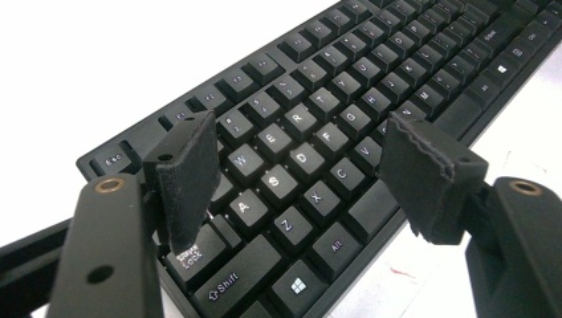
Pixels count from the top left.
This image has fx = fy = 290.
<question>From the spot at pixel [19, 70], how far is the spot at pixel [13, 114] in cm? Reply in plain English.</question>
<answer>The vector from the spot at pixel [19, 70] to the spot at pixel [13, 114] has a length of 3.4cm.</answer>
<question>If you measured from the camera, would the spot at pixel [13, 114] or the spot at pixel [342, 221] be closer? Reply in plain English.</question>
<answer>From the camera's viewpoint, the closer of the spot at pixel [13, 114] and the spot at pixel [342, 221] is the spot at pixel [342, 221].</answer>
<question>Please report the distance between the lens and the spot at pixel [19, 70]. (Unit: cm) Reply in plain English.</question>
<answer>The camera's distance to the spot at pixel [19, 70] comes out to 17.6cm.</answer>
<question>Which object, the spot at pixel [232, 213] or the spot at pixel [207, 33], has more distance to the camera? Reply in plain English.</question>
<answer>For the spot at pixel [232, 213] versus the spot at pixel [207, 33], the deeper object is the spot at pixel [207, 33].</answer>
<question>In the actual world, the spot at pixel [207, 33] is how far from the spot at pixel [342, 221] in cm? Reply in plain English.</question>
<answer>The spot at pixel [342, 221] lies at a distance from the spot at pixel [207, 33] of about 16.1cm.</answer>
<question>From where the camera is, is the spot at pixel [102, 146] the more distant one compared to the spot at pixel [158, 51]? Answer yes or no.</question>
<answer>No</answer>
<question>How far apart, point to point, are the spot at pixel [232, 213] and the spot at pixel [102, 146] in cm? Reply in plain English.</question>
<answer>The real-world distance between the spot at pixel [232, 213] and the spot at pixel [102, 146] is approximately 7.2cm.</answer>
